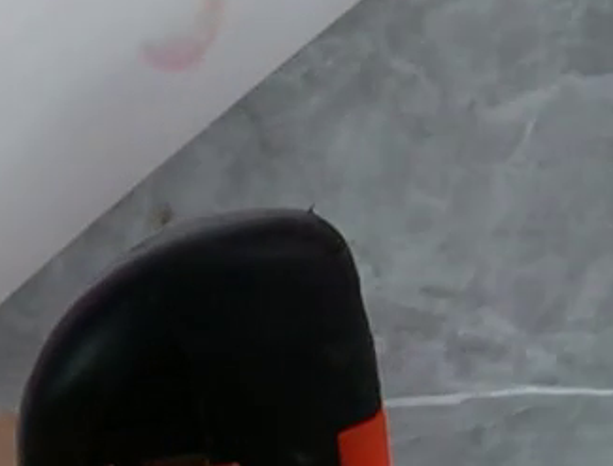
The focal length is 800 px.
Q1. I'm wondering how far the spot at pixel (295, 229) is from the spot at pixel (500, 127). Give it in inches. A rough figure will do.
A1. 16 inches

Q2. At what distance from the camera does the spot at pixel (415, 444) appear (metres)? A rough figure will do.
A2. 0.40 metres

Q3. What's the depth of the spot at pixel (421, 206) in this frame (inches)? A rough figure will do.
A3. 18 inches

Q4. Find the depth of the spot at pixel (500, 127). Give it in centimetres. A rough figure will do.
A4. 46 centimetres

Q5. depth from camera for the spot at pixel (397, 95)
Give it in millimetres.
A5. 503 millimetres

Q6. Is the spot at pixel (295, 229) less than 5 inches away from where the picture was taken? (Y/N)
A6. Y

